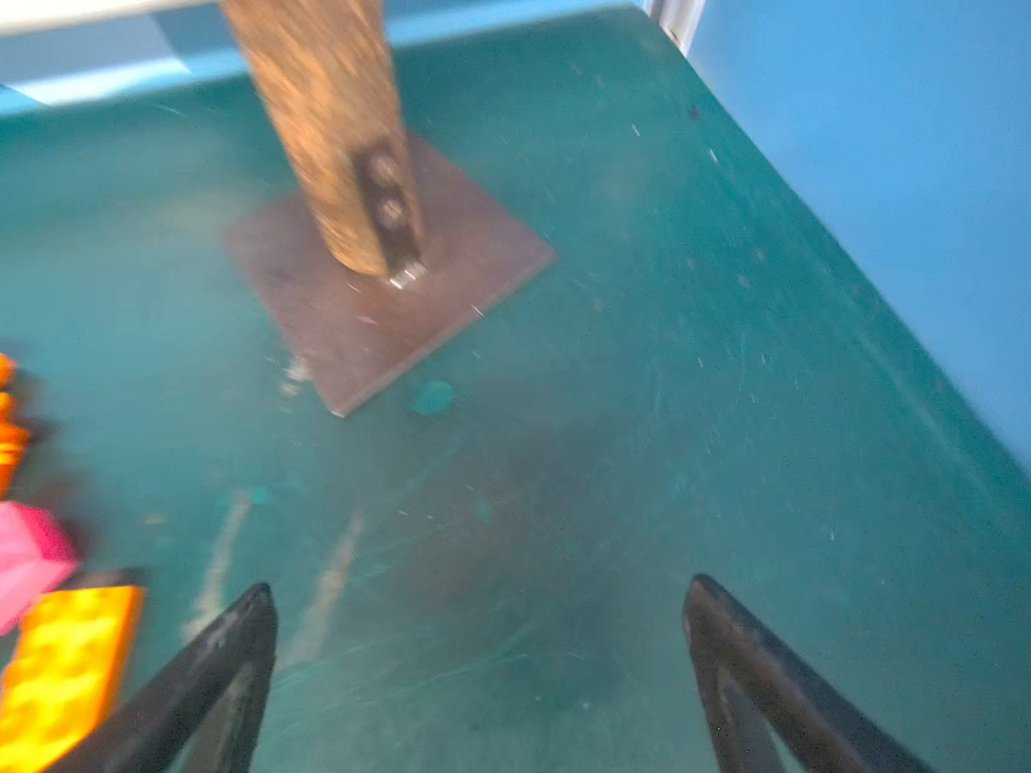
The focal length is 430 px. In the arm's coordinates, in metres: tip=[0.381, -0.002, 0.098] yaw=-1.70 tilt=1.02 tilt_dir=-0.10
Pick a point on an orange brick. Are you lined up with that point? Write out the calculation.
Orange brick: pixel (64, 668)
Going straight down, the gripper lands at: (476, 620)
Error right in the image ≈ -0.143 m
Error up in the image ≈ -0.014 m
Image right, in the arm's axes = (cos(yaw), sin(yaw)) = (cos(-1.70), sin(-1.70)) = (-0.129, -0.992)
Image up, in the arm's axes = (-sin(yaw), cos(yaw)) = (0.992, -0.129)
Move = error right · image right + error up · image up = -0.143 · (-0.129, -0.992) + (-0.014) · (0.992, -0.129) = (0.005, 0.144) m
Goal = tip + move = (0.381, -0.002) + (0.005, 0.144) = (0.386, 0.142) m
Length of the move = √(0.005² + 0.144²) = 0.144 m
Lined up (within 0.02 m)? 0.144 ≥ 0.02, so no
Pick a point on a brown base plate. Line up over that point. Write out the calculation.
Brown base plate: pixel (385, 314)
Going straight down, the gripper lands at: (476, 620)
Error right in the image ≈ -0.045 m
Error up in the image ≈ 0.130 m
Image right, in the arm's axes = (cos(yaw), sin(yaw)) = (cos(-1.70), sin(-1.70)) = (-0.129, -0.992)
Image up, in the arm's axes = (-sin(yaw), cos(yaw)) = (0.992, -0.129)
Move = error right · image right + error up · image up = -0.045 · (-0.129, -0.992) + 0.130 · (0.992, -0.129) = (0.135, 0.028) m
Goal = tip + move = (0.381, -0.002) + (0.135, 0.028) = (0.516, 0.026) m
Length of the move = √(0.135² + 0.028²) = 0.138 m
Lined up already (within 0.02 m)? 0.138 ≥ 0.02, so no
